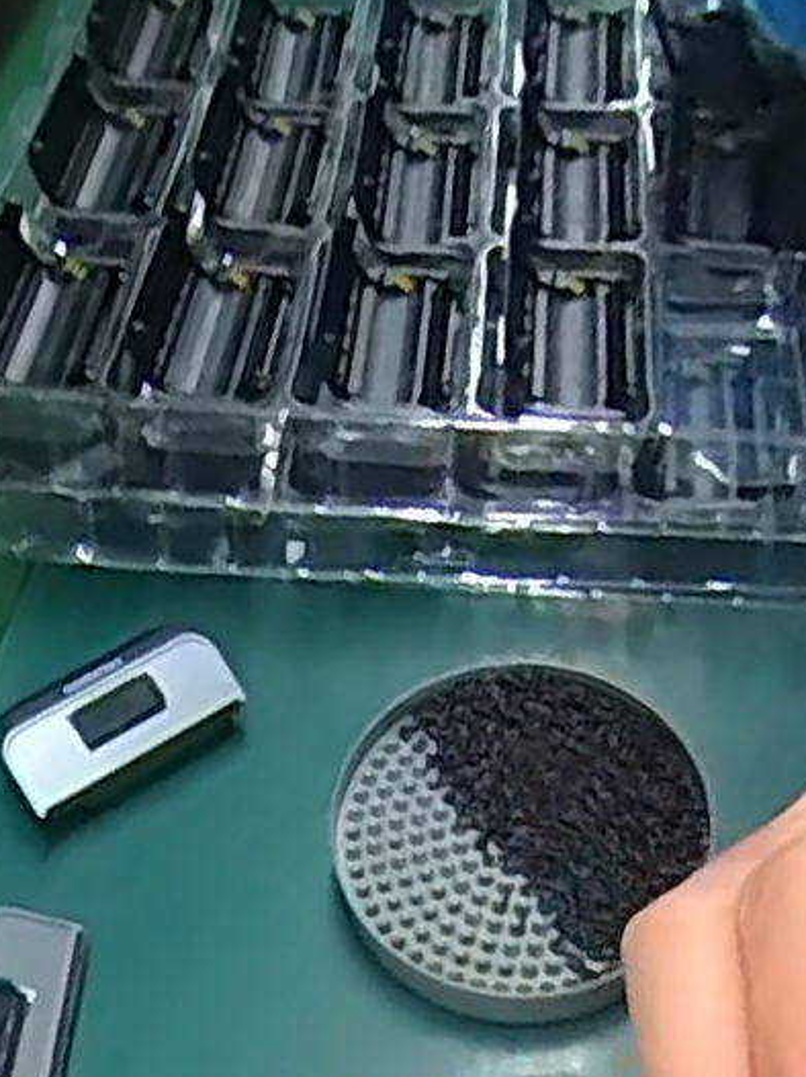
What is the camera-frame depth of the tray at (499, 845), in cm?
41.5
